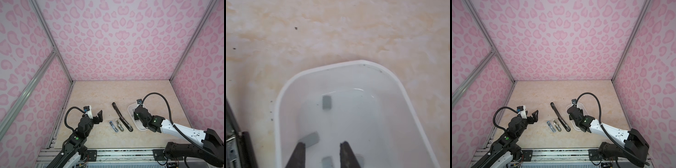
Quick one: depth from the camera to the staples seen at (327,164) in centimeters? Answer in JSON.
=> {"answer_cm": 20.9}
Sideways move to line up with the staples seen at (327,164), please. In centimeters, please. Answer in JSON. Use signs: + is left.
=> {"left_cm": -1.0}
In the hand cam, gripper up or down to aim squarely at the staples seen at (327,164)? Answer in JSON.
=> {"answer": "down"}
